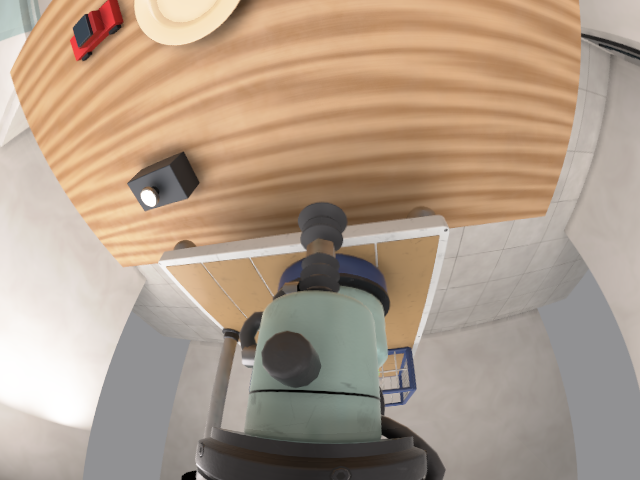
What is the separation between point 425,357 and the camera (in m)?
2.504

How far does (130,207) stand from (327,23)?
625 mm

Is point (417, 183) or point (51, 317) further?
point (51, 317)

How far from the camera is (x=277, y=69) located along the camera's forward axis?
0.321m

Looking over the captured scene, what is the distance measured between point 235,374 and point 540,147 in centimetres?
354.3

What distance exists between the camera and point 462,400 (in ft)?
6.559

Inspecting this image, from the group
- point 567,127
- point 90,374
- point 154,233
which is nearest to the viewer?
point 567,127

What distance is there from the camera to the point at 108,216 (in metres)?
0.546

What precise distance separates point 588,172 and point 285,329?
2.362 meters

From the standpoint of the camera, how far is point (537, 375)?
5.971ft

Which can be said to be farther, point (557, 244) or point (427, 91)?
point (557, 244)

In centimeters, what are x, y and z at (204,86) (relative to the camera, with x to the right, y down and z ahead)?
(-19.8, -26.3, 33.4)

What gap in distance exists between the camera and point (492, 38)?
0.780ft

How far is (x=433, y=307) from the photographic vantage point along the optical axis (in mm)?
2261

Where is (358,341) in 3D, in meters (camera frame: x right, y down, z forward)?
(0.011, 0.028, 0.064)

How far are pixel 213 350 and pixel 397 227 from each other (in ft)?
11.998

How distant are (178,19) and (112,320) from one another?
245.5cm

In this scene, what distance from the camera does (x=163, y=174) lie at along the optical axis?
391 millimetres

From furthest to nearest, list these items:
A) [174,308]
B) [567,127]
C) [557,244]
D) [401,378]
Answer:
[174,308]
[557,244]
[401,378]
[567,127]

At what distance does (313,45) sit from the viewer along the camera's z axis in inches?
11.53

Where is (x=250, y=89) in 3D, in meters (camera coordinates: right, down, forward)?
(-0.115, -0.248, 0.344)

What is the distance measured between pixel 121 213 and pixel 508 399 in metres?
3.518
